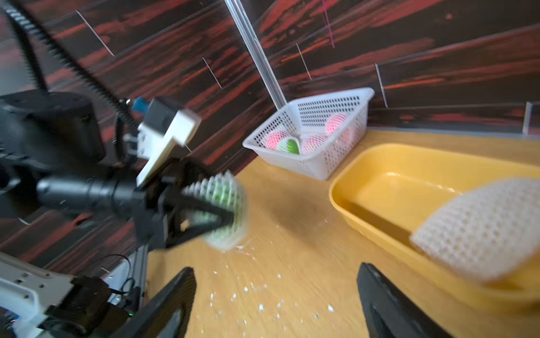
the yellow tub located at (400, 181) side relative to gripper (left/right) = right
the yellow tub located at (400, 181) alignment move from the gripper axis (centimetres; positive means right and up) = [23, -9]
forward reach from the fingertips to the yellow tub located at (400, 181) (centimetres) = 24
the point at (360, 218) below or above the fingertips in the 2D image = above
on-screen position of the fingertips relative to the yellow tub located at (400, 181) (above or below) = below
